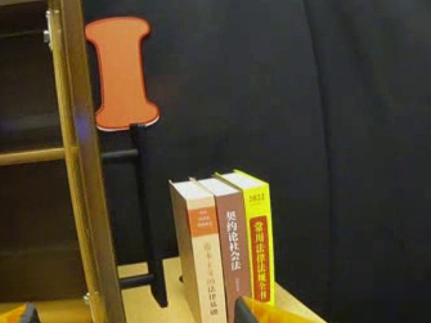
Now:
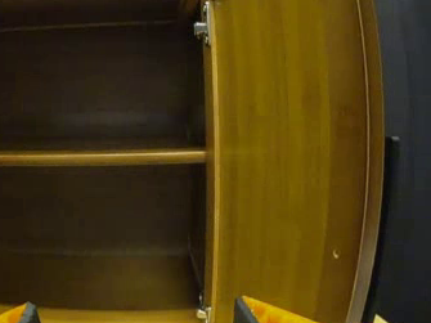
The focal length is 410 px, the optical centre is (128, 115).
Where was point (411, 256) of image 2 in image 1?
[340, 234]
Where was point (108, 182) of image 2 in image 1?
[15, 184]
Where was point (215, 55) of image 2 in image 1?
[57, 61]
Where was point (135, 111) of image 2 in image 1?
[31, 115]
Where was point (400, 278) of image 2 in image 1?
[334, 256]
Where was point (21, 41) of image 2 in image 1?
out of view
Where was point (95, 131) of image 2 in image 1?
out of view
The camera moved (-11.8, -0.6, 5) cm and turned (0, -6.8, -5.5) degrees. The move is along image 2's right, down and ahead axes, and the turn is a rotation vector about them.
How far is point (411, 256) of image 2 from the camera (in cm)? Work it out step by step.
Match in image 1: (340, 234)
Lens distortion: too large to triangulate
Depth: about 91.7 cm
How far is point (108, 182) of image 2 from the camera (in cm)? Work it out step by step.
Match in image 1: (15, 184)
Lens distortion: too large to triangulate
Depth: about 83.3 cm
